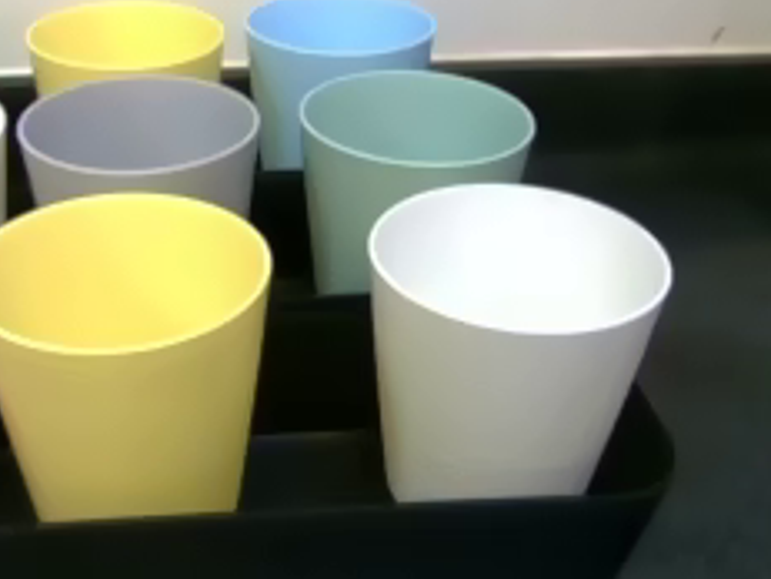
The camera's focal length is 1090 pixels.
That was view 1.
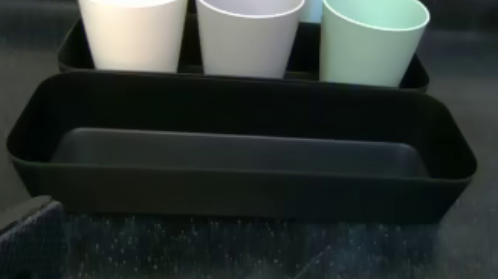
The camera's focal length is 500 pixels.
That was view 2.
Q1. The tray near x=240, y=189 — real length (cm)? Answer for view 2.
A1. 26.4

